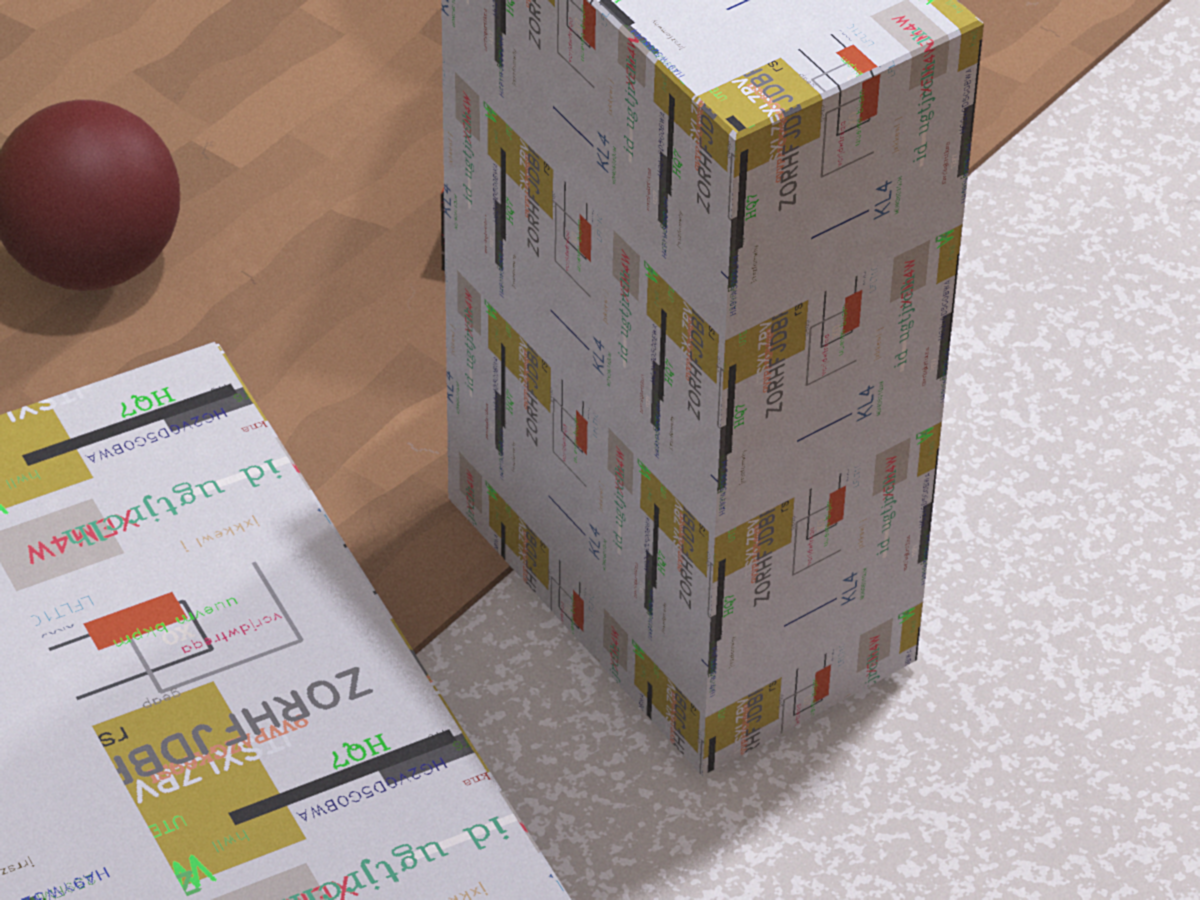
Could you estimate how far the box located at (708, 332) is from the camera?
831 mm.
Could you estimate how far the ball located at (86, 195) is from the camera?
988 mm.
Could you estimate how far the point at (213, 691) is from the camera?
913 mm.
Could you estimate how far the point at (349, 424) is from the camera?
991 mm.
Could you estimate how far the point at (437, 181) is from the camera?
1048 mm.
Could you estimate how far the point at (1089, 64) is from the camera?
1081 mm.
